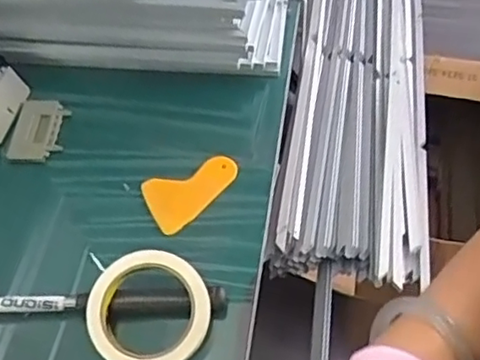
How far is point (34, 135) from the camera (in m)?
0.691
